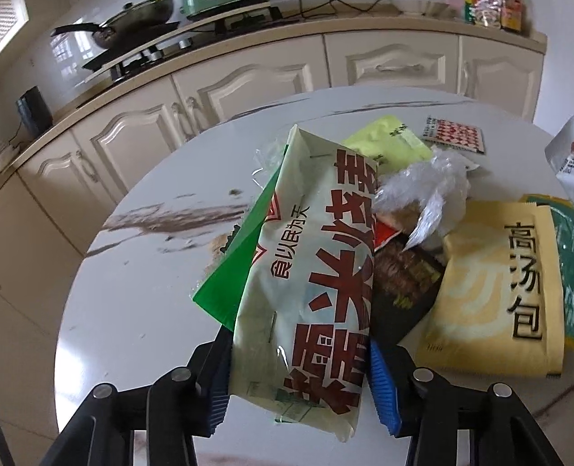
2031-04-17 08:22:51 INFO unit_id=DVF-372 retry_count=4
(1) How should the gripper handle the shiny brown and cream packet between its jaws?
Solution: Hold it with a light, steady grip so the thin packaging isn't crushed or torn.
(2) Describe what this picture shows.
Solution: A black gripper is holding a shiny packet over a pale table with other wrappers and packets on it, with cabinets and a countertop in the background.
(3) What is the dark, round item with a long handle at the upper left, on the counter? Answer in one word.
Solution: Pan
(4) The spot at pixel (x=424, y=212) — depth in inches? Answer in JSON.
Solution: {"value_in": 5.0}
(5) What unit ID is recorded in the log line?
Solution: The unit ID recorded is DVF-372.
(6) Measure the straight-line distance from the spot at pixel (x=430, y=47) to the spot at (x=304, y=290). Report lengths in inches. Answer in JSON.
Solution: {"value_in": 33.3}
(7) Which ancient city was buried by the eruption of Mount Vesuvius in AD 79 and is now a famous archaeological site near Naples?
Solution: The city was Pompeii.
